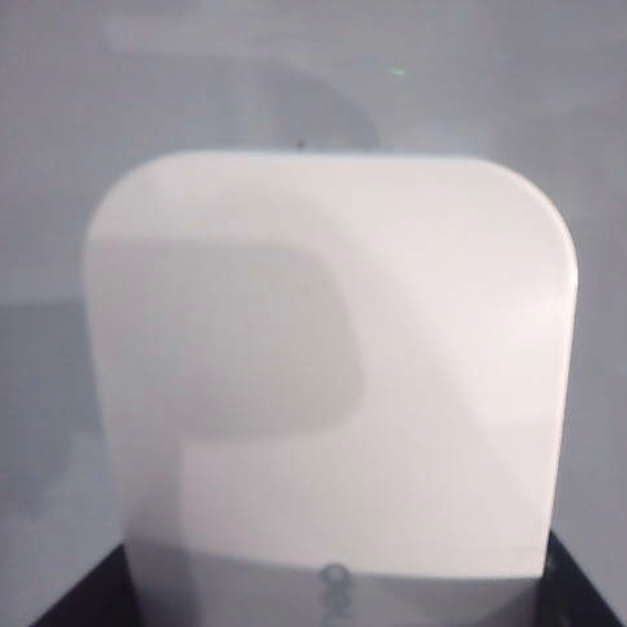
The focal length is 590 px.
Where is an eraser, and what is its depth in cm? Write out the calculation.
Pixel: (331, 379)
Edges: (98, 389), (566, 389)
Span in pixels = 566 - 98 = 468 px
True span ~ 6.2 cm
Distance = focal length * true span / span in pixels = 590 * 6.2 / 468 = 7.8 cm
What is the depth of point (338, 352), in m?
0.078
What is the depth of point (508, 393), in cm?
8.1
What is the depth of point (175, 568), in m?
0.083
